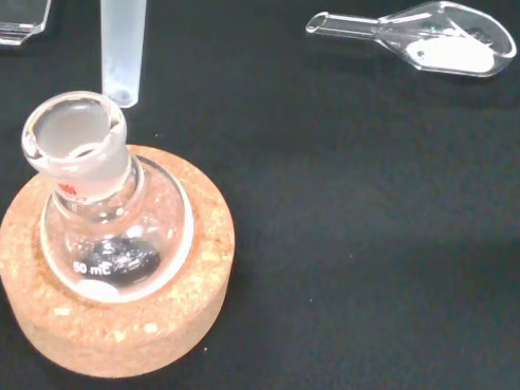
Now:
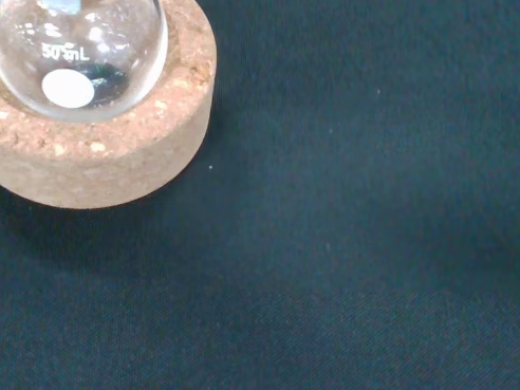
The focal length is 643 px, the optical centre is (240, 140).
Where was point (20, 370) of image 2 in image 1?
out of view
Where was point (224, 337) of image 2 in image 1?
out of view
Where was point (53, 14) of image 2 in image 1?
[101, 226]
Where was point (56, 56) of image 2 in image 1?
[104, 259]
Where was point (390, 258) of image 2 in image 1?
out of view
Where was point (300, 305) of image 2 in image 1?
out of view
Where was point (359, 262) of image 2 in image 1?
out of view
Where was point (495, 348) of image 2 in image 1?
out of view
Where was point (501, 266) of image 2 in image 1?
out of view
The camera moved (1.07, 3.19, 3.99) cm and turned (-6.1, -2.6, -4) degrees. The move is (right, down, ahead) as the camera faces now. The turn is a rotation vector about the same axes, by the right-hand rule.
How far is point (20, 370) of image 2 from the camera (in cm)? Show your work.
In image 1: out of view, so can't triangulate
Depth by eye ≈ 15.6 cm
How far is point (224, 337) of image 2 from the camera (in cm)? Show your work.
In image 1: out of view, so can't triangulate
Depth by eye ≈ 16.5 cm
